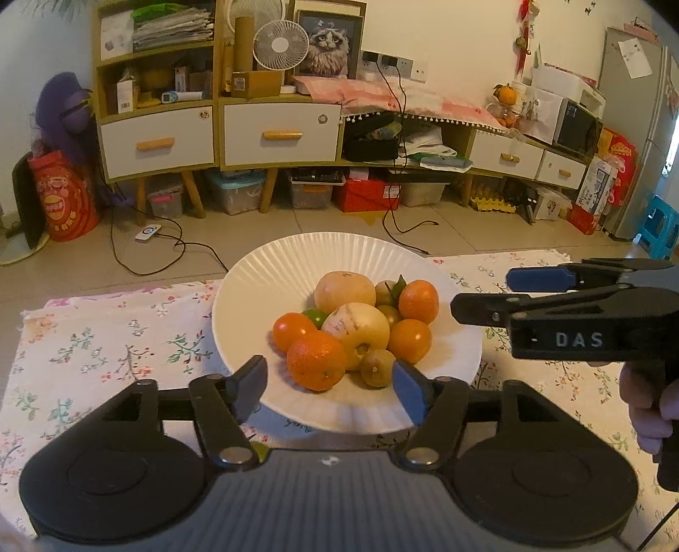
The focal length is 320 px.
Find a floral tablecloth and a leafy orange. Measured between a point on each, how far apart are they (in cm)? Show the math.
Floral tablecloth: pixel (106, 340), depth ≈ 22.8 cm
Leafy orange: pixel (418, 300), depth ≈ 24.3 cm
Difference across the image ≈ 27.1 cm
Depth difference = 24.3 − 22.8 = 1.5 cm
Straight-line distance = √(difference across the image² + depth difference²) = √(27.1² + 1.5²) = 27.1 cm
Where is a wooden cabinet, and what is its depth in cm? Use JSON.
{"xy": [207, 132], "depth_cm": 80.8}
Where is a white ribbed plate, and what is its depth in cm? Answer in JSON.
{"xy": [272, 289], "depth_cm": 27.0}
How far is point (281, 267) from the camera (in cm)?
28.5
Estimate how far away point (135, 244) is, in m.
0.874
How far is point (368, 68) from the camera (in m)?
1.015
